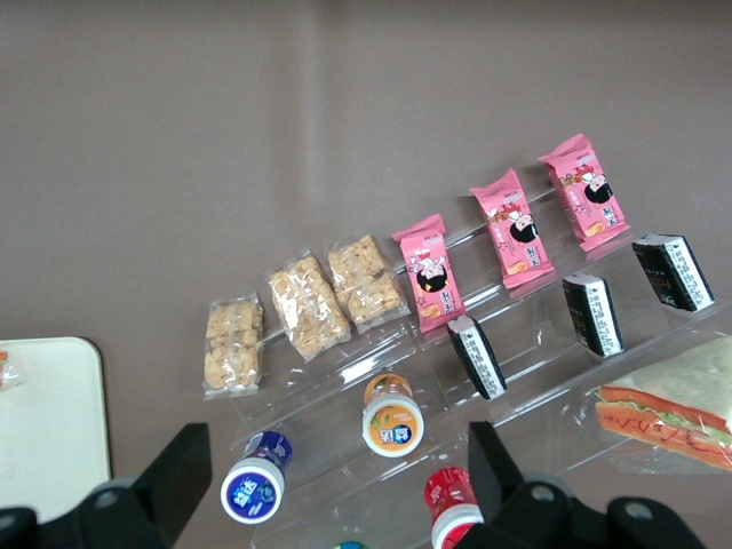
### If a left-to-right scan line sweeps across the photo, does it pass the gripper after or before the sandwich?
Before

### Which direction, left or right, would you tug the sandwich to get it farther from the middle of the image?
Right

### Was the camera aimed too far right to have the lid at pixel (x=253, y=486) centred?
Yes

### Moving sideways at a steady speed, the lid would exit the picture slowest by heading which way, right or left?
Right

